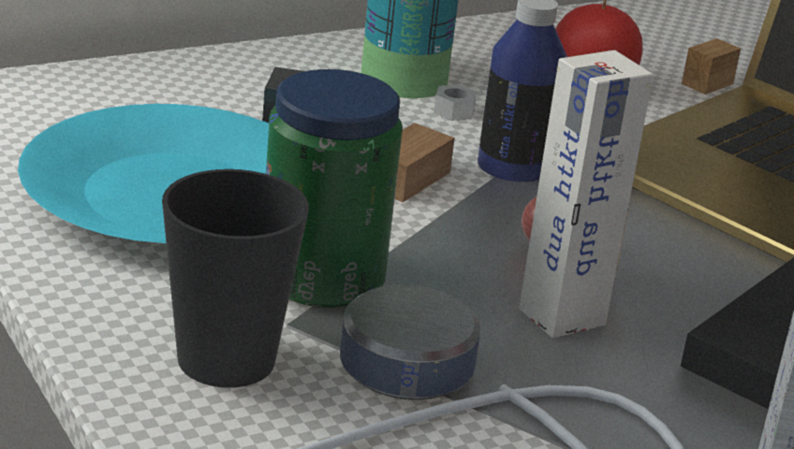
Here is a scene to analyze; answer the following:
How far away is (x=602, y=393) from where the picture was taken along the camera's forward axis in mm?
1002

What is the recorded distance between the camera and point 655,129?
4.389 feet

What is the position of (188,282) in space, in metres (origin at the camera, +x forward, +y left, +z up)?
(0.944, 0.121, -0.033)

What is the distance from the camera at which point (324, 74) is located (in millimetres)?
1057

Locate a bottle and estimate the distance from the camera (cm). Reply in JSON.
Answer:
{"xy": [521, 94], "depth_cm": 122.0}

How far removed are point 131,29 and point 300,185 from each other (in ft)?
1.557

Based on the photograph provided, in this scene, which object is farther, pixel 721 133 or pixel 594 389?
pixel 721 133

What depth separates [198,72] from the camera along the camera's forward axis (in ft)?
4.530

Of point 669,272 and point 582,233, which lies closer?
point 582,233

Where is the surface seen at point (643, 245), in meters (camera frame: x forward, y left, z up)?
(1.186, -0.180, -0.015)

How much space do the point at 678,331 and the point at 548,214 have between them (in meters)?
0.128

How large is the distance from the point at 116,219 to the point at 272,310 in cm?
22.3

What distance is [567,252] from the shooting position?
103.0 cm

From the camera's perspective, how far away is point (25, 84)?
4.349 ft

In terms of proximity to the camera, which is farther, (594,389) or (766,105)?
(766,105)

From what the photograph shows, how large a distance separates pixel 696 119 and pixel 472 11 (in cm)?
32.9

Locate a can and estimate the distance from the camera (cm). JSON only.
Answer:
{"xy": [409, 341], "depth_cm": 97.7}

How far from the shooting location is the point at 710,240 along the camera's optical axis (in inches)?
47.36

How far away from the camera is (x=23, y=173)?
3.753 feet
